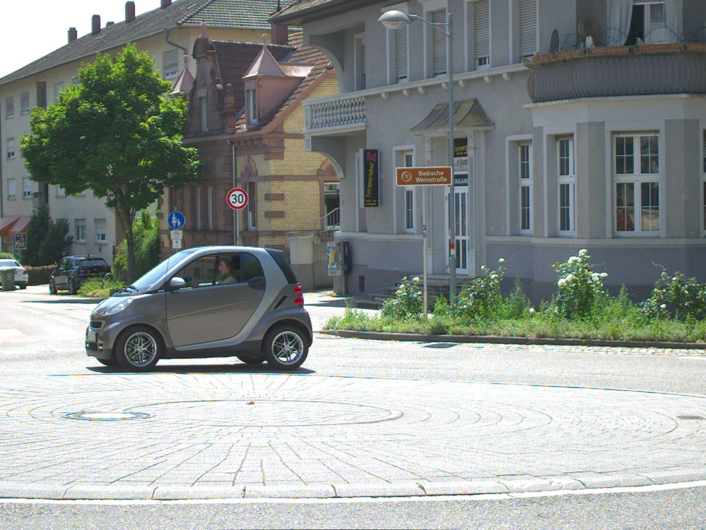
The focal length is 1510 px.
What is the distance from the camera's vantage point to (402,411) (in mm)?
13467

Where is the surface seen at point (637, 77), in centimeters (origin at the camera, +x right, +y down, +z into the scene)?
(588, -384, 3128)

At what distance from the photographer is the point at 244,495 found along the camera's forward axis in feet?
27.1

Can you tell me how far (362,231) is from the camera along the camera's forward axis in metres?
45.7

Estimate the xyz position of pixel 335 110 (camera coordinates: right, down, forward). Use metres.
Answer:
(-0.52, -4.52, 44.60)

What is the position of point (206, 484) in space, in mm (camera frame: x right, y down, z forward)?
(-826, 1225, 8499)

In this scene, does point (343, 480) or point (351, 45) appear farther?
point (351, 45)

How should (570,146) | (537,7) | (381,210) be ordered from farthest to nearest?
(381,210) > (537,7) > (570,146)

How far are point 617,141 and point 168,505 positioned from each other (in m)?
24.7

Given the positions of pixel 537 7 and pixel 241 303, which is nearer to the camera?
pixel 241 303

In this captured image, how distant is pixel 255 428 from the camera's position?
1188 cm

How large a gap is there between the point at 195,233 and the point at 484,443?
40746 mm

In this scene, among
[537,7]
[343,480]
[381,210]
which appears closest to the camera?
[343,480]

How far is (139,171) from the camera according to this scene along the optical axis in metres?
53.6

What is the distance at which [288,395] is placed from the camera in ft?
49.2

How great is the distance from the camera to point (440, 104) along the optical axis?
1535 inches

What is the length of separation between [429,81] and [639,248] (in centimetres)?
963

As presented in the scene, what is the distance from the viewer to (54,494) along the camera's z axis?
8.27 meters

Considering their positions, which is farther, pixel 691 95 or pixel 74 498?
pixel 691 95

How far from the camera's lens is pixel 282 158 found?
51.8 m

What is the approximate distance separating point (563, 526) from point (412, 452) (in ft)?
8.94

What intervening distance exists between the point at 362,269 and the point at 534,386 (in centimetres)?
2826

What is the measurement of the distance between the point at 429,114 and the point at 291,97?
14.4 meters
